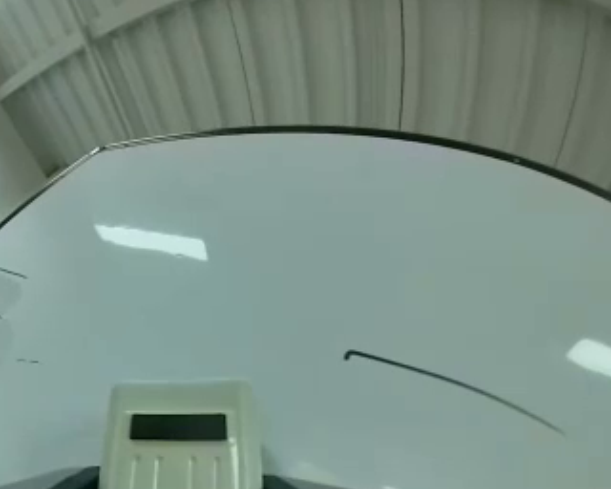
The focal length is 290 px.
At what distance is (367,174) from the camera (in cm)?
27.0

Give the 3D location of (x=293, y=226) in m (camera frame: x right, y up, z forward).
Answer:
(-0.008, 0.013, 0.212)

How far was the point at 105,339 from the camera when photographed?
0.134 metres

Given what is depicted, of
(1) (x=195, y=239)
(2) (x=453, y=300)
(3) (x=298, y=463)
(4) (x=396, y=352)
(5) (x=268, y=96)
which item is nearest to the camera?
(3) (x=298, y=463)

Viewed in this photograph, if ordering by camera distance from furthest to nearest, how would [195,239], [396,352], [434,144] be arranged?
1. [434,144]
2. [195,239]
3. [396,352]

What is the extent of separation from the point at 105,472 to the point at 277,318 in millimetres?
109

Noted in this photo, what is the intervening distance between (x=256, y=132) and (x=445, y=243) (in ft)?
0.881

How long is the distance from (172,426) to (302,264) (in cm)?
12.6

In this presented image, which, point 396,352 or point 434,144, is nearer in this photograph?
point 396,352

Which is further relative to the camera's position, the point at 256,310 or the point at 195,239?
the point at 195,239

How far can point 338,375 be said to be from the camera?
12.4 cm

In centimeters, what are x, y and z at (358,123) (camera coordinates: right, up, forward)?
(25.6, 55.5, 142.6)

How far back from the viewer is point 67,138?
6.306ft

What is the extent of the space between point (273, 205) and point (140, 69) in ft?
6.022

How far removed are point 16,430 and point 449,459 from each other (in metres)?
0.216

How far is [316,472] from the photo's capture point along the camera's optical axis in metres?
0.090

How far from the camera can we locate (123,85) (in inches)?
61.54

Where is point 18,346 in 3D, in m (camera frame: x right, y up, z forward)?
(-0.196, -0.060, 0.125)

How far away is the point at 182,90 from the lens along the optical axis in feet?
5.038

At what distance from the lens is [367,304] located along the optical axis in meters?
0.156

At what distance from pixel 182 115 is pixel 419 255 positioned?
1.802 meters

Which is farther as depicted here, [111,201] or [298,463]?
[111,201]

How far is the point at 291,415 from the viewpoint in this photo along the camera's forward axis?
107 millimetres
